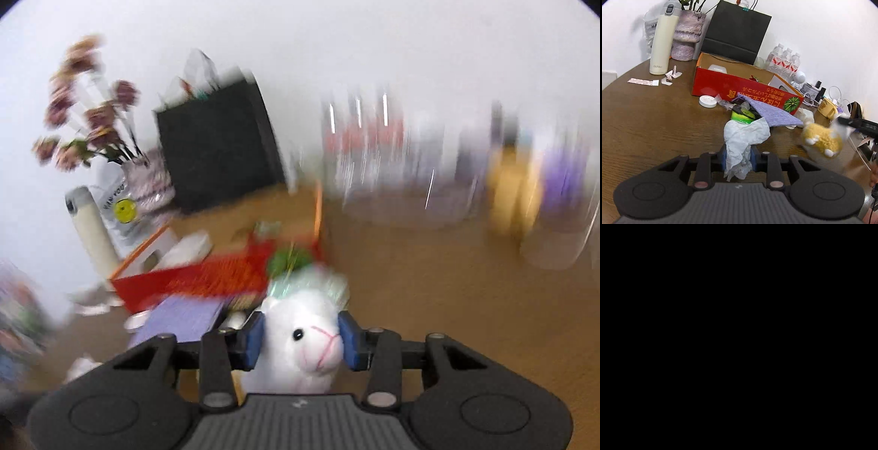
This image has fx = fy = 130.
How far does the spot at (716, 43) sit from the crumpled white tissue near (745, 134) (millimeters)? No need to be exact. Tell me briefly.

Close to 504 millimeters.

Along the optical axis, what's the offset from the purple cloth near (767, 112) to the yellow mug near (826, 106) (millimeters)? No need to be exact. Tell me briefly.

Approximately 304 millimeters.

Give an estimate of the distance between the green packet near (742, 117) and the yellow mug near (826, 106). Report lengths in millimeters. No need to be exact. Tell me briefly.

About 531 millimeters, straight-line.

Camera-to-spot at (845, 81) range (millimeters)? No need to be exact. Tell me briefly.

Maybe 832 millimeters.

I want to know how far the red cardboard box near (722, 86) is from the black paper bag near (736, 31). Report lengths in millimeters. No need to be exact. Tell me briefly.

Best guess: 357 millimeters.

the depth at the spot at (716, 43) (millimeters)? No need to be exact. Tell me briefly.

498 millimeters from the camera.

